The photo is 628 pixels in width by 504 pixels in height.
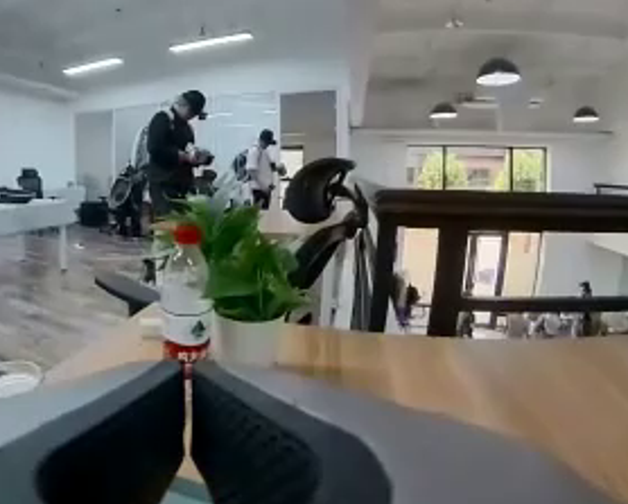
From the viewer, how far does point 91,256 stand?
11.713 feet

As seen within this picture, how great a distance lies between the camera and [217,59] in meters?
4.871

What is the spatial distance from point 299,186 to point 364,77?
11.154 ft

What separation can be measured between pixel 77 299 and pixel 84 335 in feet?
2.218

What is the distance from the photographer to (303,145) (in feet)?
17.302

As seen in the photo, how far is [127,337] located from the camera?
21.45 inches

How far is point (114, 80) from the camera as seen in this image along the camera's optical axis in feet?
16.101

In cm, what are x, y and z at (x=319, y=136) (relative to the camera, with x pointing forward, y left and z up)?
(523.2, -14.3, 175.0)

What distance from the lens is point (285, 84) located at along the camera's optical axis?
4.962 m

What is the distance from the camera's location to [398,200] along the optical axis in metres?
0.772

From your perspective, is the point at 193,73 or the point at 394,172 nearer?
the point at 193,73

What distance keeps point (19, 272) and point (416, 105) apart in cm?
725.7

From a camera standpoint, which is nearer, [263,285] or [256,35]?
[263,285]

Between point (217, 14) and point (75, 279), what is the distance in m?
4.386

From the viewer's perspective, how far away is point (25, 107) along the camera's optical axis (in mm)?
4143

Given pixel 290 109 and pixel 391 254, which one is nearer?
pixel 391 254

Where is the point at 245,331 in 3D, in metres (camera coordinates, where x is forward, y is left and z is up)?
(0.448, 0.086, -0.105)

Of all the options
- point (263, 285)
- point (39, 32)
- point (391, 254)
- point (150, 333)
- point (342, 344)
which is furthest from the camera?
point (39, 32)

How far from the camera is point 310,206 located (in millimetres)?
887

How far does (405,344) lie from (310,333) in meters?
0.178

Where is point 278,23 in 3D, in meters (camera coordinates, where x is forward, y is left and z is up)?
(4.713, 0.339, 3.527)

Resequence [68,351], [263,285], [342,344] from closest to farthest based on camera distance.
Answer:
[263,285] < [342,344] < [68,351]

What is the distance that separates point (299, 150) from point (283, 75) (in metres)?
1.194
